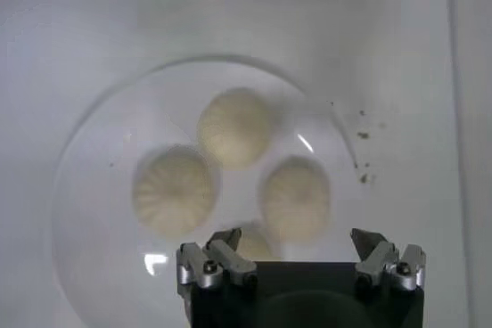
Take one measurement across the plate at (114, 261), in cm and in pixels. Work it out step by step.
Actual span: about 31.9 cm
Edge pixels: (52, 243), (339, 132)
Span in pixels = sqrt((339 - 52)^2 + (243 - 132)^2) = 308 px
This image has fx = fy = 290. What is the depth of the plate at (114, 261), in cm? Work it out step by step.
Depth = focal length * actual span / span in pixels = 290 * 31.9 / 308 = 30.0 cm
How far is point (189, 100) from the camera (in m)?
0.308
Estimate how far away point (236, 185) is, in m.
0.324
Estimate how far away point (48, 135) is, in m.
0.289
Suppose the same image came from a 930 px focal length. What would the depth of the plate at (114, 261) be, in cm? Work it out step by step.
Depth = focal length * actual span / span in pixels = 930 * 31.9 / 308 = 96.3 cm
